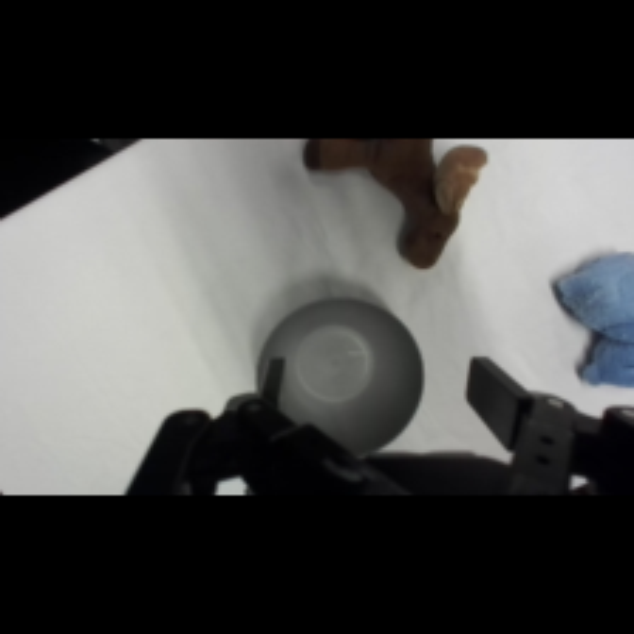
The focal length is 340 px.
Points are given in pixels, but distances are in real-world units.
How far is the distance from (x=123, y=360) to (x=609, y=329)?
0.559 m

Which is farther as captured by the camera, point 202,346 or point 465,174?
point 202,346

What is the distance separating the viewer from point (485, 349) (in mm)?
415

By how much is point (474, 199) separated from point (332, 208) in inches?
6.28

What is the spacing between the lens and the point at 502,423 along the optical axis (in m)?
0.124

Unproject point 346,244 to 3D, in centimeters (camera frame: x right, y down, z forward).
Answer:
(3.3, -8.8, 39.3)

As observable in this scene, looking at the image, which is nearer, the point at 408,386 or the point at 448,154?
the point at 448,154

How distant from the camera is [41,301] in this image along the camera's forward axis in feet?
1.322

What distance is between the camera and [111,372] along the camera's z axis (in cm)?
41.8

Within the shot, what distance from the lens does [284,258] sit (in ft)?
1.298

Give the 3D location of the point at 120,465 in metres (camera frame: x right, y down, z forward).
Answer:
(-0.254, 0.186, 0.439)

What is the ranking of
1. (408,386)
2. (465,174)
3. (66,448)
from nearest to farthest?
1. (465,174)
2. (408,386)
3. (66,448)

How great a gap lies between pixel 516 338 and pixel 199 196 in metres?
0.406

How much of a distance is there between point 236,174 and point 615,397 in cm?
52.9

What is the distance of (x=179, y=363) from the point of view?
417 millimetres

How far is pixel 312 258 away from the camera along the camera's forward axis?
1.298 ft

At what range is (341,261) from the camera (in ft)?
1.301

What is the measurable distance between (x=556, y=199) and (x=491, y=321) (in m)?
0.152

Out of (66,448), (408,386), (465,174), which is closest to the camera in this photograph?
(465,174)

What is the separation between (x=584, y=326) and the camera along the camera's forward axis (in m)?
0.410

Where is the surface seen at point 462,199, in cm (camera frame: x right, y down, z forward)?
(14.2, -12.0, 33.7)

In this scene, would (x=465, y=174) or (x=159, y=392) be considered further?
(x=159, y=392)

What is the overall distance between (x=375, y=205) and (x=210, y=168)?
0.187m
